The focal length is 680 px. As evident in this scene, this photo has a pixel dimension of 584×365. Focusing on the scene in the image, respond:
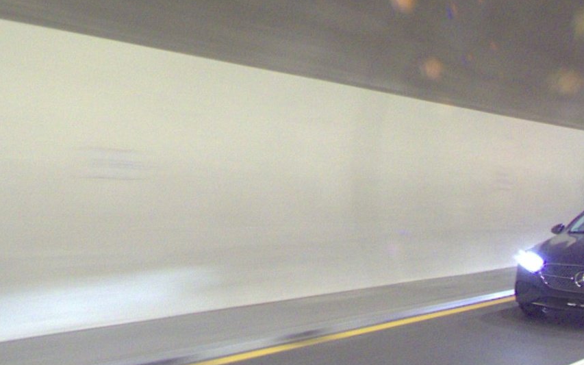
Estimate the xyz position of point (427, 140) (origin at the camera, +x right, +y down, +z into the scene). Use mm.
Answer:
(2300, -707, 12559)

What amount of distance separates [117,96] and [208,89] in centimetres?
138

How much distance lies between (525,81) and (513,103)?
0.48m

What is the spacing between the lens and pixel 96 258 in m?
7.02

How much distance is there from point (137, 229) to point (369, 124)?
4816 mm

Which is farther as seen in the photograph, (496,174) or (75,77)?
(496,174)

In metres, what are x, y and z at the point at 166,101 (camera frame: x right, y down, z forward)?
(-1.48, -0.92, 7.90)

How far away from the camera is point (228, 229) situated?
8.64 m

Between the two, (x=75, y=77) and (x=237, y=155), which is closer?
(x=75, y=77)

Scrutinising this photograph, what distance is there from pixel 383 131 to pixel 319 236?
2347 millimetres

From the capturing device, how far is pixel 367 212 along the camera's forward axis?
11.1 metres

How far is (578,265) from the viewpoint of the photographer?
855 centimetres

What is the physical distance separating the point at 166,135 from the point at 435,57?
225 inches

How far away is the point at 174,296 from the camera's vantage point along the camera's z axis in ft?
25.3

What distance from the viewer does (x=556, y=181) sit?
17128mm

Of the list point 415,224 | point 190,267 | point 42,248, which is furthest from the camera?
point 415,224

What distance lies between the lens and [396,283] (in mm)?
11056

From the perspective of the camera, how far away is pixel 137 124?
762 centimetres

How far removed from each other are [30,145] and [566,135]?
13.9m

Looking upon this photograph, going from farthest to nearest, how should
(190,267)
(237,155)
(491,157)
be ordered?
(491,157), (237,155), (190,267)

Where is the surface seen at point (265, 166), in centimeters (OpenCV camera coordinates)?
(-37, -21, 936)

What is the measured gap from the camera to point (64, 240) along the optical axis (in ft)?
22.2

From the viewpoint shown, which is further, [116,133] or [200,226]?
[200,226]
